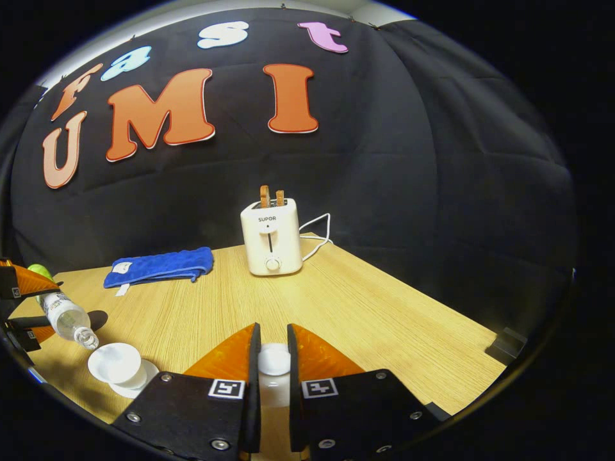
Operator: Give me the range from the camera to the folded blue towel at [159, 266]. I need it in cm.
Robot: 47
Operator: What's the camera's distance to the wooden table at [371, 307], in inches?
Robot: 12
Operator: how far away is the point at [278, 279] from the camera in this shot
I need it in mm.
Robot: 452
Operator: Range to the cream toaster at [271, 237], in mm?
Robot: 435
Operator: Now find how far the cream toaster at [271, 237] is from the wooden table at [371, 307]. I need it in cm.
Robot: 26
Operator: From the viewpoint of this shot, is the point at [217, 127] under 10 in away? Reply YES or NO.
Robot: NO
